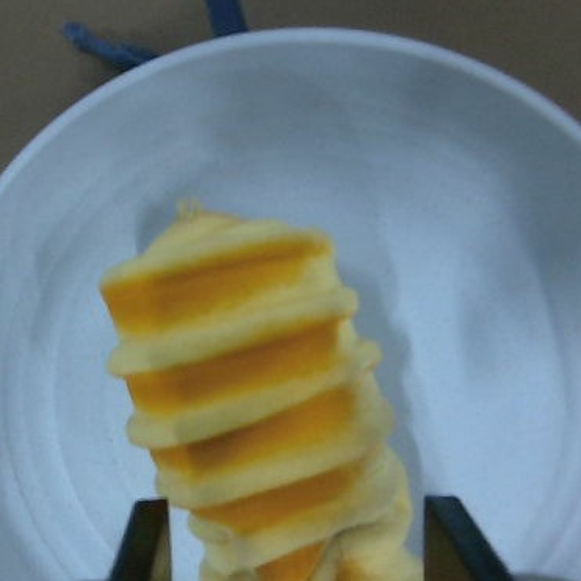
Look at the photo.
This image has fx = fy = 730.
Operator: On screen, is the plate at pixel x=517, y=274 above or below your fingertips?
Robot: above
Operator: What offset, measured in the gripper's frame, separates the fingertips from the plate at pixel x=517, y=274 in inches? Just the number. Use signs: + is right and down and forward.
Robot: (2.6, -2.1, 2.1)
